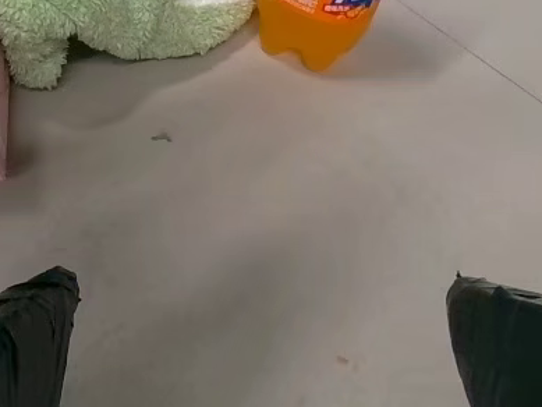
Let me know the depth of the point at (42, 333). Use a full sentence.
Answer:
Looking through the camera, the point at (42, 333) is about 0.078 meters away.
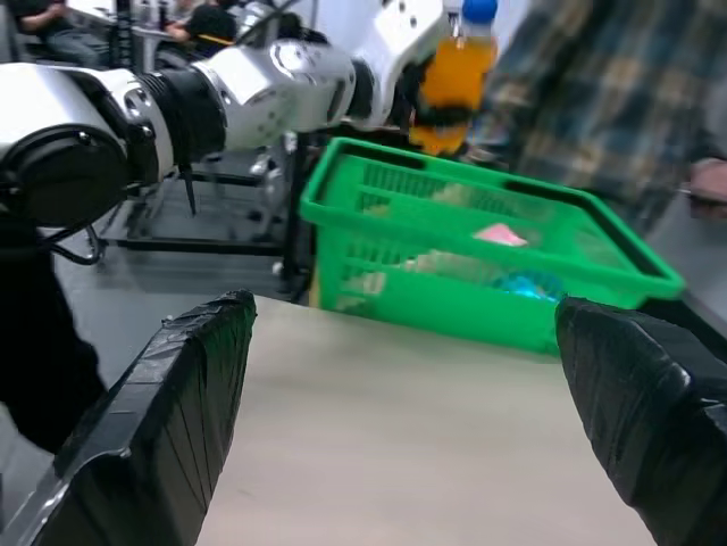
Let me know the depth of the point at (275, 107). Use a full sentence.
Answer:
Looking through the camera, the point at (275, 107) is about 0.309 meters away.
